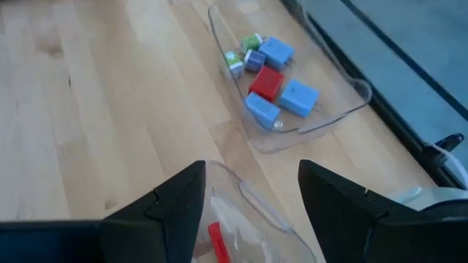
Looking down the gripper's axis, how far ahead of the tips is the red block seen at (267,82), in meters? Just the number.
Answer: 0.324
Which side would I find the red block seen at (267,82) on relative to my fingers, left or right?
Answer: right
